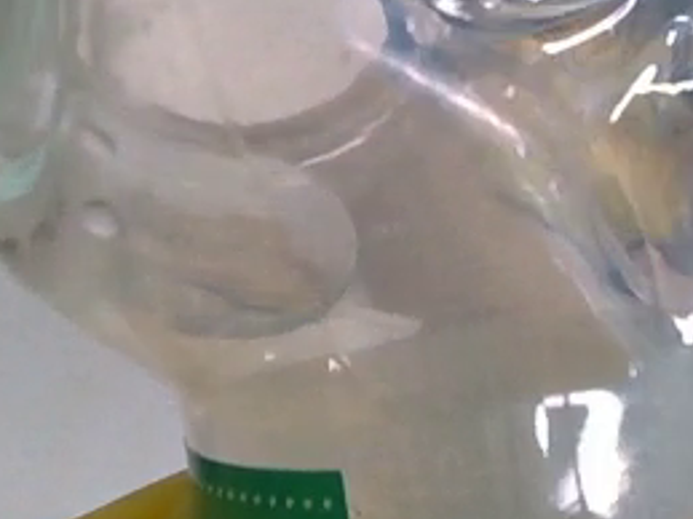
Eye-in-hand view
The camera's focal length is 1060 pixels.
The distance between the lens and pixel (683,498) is 7.6 centimetres.
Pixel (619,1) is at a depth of 7.8 centimetres.
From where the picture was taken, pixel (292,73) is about 7.1 centimetres away.
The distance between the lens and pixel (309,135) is 7.1 centimetres.
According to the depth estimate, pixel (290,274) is 7.2 centimetres from the camera.
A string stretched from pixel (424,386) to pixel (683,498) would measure 2.2 centimetres.
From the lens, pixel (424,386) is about 7.1 centimetres away.
